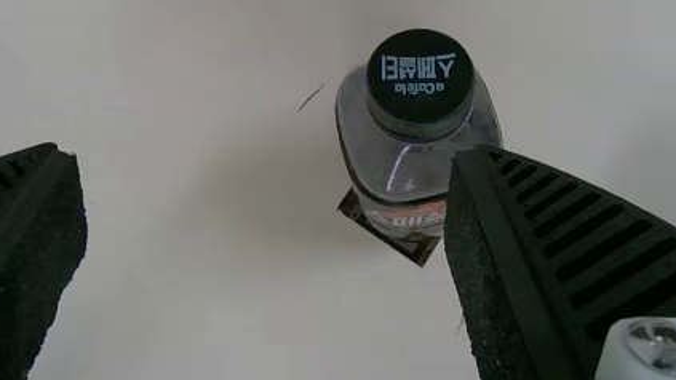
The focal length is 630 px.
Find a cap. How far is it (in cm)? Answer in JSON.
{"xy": [419, 71], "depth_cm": 21.9}
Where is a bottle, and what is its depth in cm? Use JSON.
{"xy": [411, 107], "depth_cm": 21.5}
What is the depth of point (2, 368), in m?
0.087
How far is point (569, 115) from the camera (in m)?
0.381
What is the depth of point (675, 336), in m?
0.066
